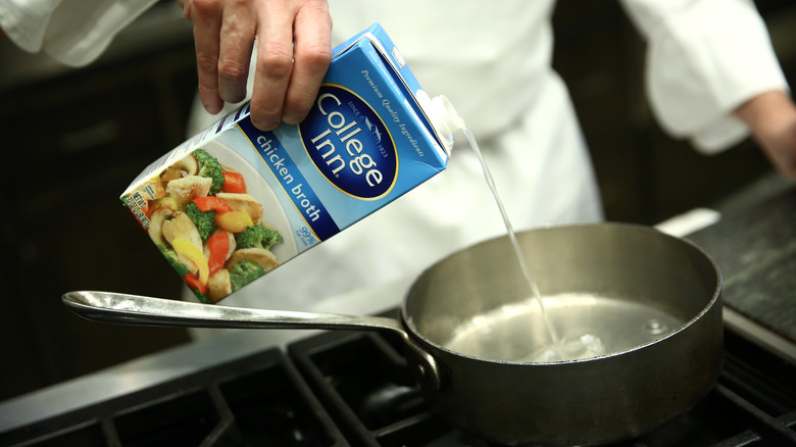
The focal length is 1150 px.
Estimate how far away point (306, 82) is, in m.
0.697
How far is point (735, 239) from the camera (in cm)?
92.0
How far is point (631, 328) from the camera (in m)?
0.823
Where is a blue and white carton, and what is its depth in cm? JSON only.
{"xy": [293, 170], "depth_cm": 72.4}
